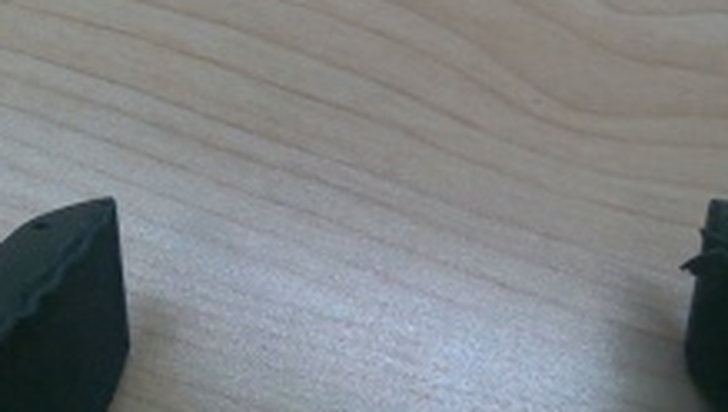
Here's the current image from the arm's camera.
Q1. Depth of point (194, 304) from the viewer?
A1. Its depth is about 0.107 metres.

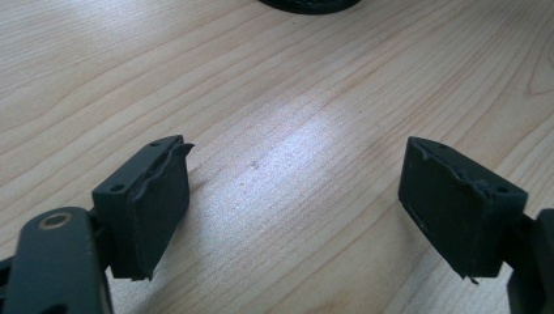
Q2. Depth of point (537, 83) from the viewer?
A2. Its depth is about 0.146 metres.

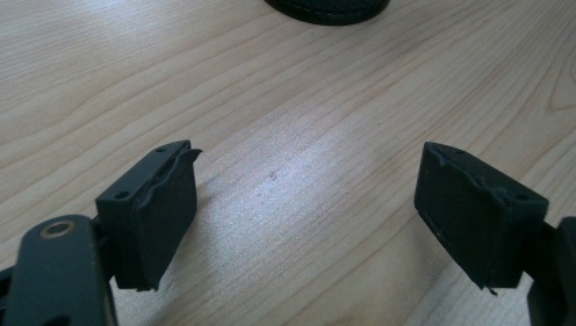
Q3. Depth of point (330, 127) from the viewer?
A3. Its depth is about 0.130 metres.

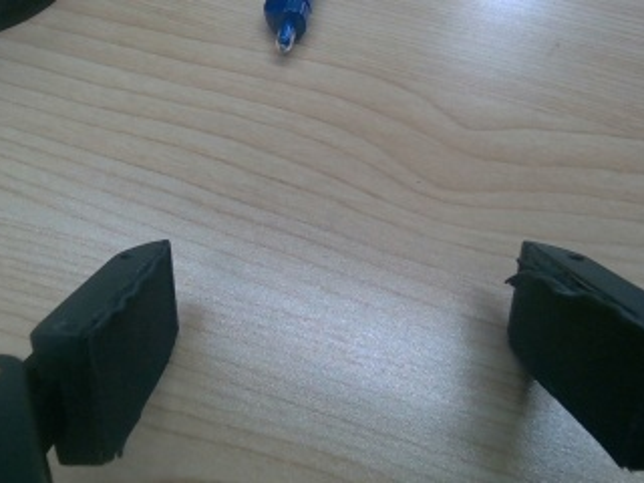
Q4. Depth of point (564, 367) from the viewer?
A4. Its depth is about 0.077 metres.

